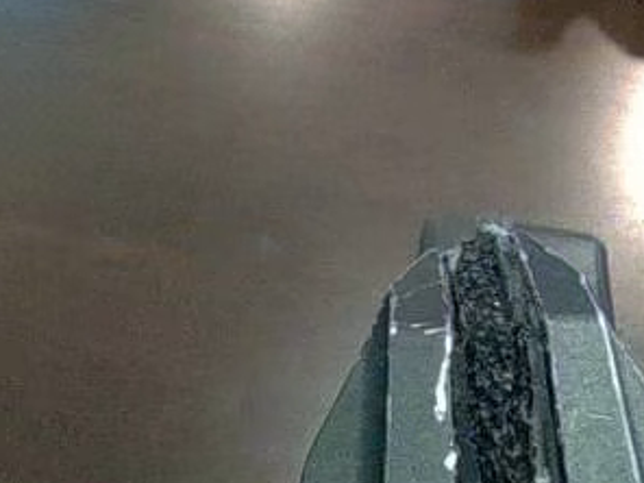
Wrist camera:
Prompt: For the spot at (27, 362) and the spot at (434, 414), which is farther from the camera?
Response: My answer is the spot at (27, 362).

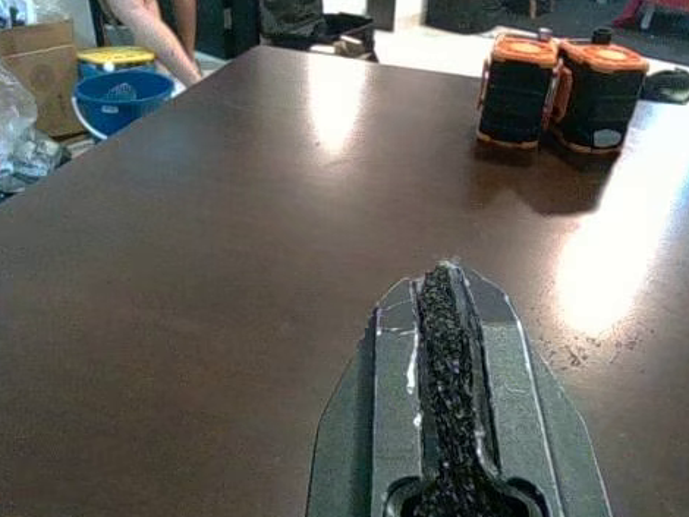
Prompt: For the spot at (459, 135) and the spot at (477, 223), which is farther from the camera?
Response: My answer is the spot at (459, 135).

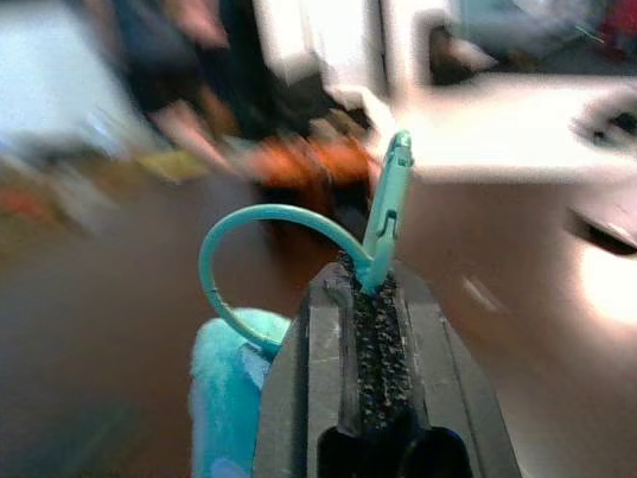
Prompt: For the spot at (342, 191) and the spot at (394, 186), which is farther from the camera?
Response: My answer is the spot at (342, 191).

